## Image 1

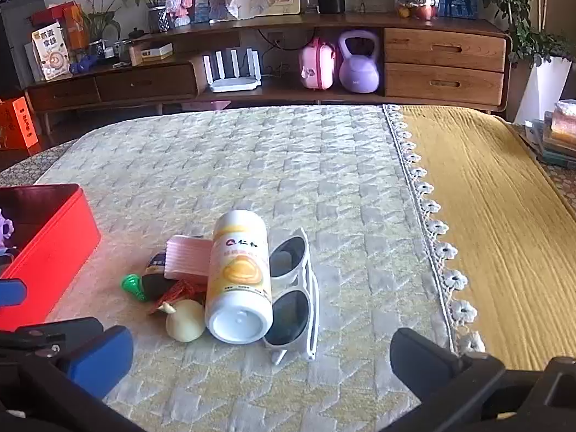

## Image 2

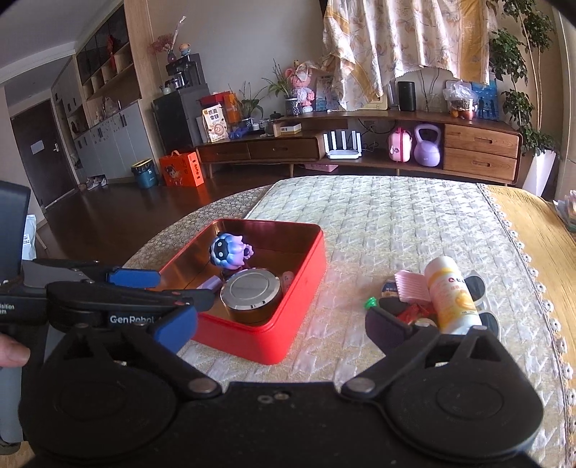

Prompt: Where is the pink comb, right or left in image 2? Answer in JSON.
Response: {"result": "right"}

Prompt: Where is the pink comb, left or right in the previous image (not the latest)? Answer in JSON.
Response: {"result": "left"}

